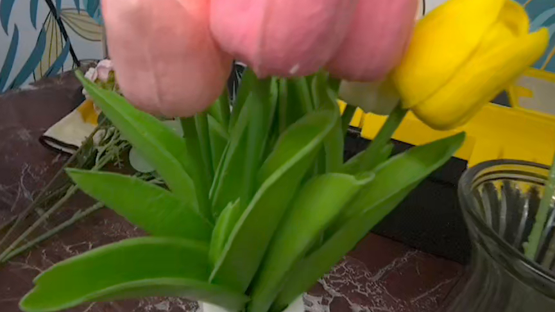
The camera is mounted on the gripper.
Which way in the image would the coral-pink tulip @ <169, 61> need to slide to cover the yellow tulip @ <473, 48>, left or right?
right

To slip past the yellow tulip @ <473, 48> without contact, should the gripper travel along the left or right part of the frame?
left

Where would the coral-pink tulip @ <169, 61> land, top or bottom, once the image is given a quarter-turn counterclockwise?
bottom

